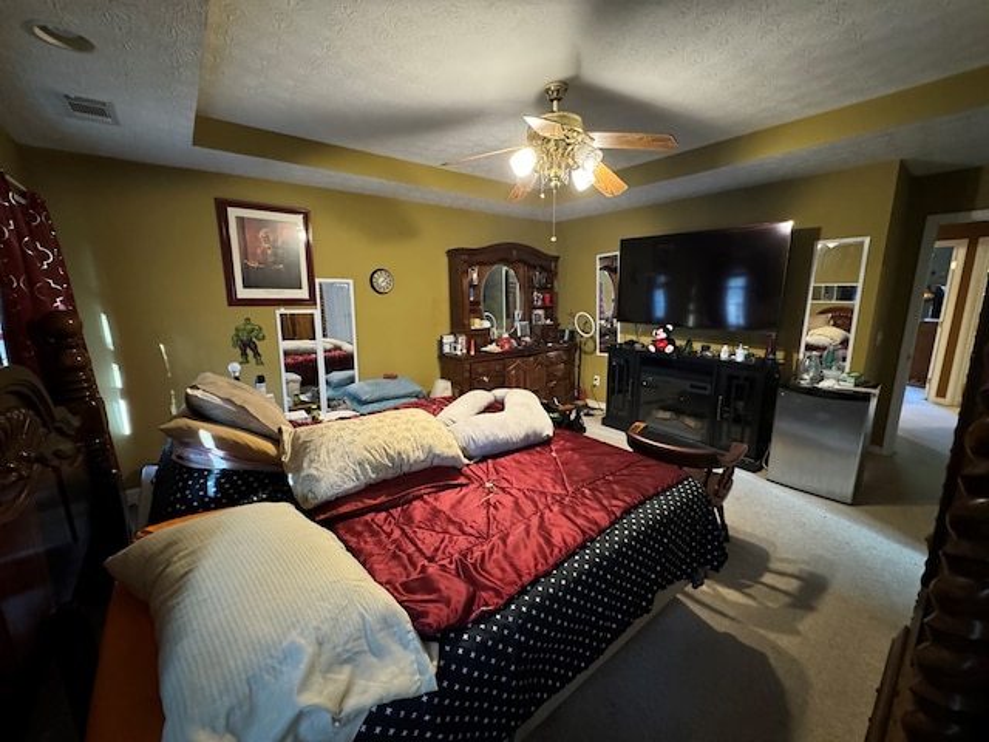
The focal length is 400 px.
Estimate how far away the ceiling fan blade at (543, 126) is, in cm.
198.5
